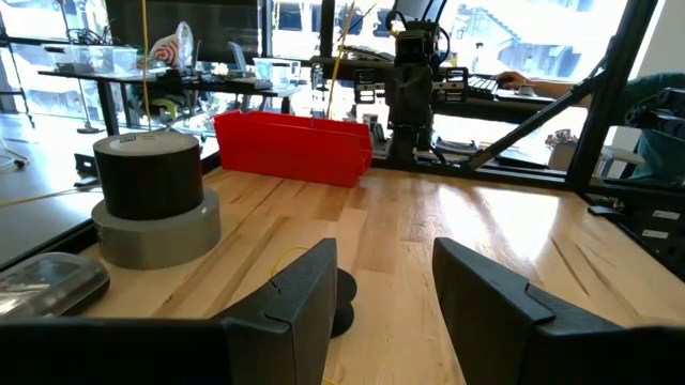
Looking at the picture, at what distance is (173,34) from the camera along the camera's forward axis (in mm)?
3232

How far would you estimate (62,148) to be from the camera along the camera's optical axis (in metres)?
3.195

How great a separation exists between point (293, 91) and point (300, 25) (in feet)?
4.418

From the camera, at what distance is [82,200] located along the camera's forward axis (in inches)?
87.66

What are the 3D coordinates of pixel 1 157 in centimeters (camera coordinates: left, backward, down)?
(287.6, -287.3, -32.1)

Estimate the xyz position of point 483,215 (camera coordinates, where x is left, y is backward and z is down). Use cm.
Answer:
(-23.1, -58.2, 3.3)

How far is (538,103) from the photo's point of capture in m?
1.075

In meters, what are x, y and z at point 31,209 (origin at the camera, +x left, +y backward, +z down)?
(1.891, -2.064, 0.078)

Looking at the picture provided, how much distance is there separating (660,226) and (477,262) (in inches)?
34.40

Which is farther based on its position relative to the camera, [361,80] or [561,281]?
[361,80]

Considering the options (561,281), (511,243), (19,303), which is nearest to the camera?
(19,303)

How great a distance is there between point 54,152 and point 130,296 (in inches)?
149.20

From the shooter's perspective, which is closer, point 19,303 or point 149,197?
point 19,303

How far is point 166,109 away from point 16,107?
155.4 cm

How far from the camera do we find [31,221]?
191.7cm

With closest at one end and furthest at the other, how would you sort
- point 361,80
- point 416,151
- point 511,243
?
1. point 511,243
2. point 361,80
3. point 416,151

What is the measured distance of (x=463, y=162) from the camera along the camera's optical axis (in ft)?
2.512

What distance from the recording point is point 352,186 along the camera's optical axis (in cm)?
65.6

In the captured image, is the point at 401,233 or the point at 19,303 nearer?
the point at 19,303

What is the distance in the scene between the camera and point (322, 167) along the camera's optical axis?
0.643 m

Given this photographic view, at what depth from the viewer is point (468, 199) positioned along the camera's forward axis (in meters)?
0.645

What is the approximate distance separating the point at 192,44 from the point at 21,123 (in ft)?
6.408

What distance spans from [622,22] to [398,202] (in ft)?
1.651
